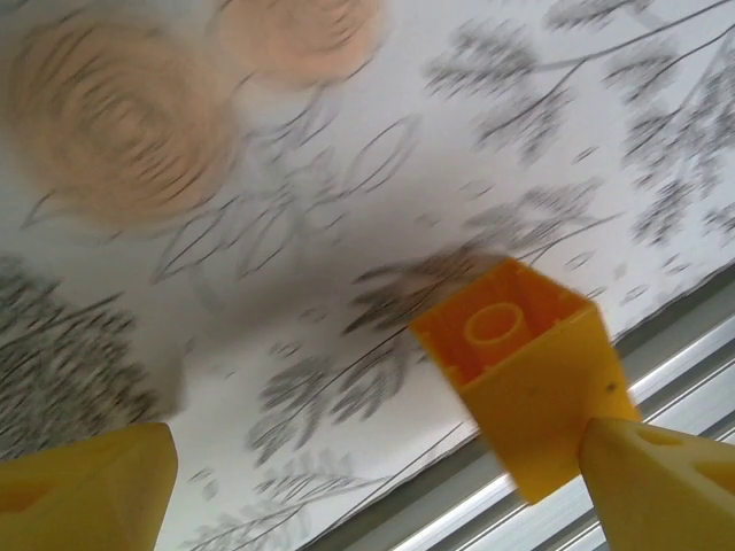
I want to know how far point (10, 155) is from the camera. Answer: I'd estimate 81 mm.
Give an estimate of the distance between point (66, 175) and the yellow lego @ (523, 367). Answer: That's roughly 95 mm.
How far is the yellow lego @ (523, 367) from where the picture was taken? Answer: 86 mm from the camera.
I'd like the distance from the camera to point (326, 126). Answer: It's roughly 92 mm from the lens.
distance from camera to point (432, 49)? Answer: Its depth is about 92 mm.
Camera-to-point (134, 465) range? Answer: Looks like 79 mm.
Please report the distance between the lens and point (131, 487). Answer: Estimated at 78 mm.
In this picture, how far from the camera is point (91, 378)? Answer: Approximately 97 mm.
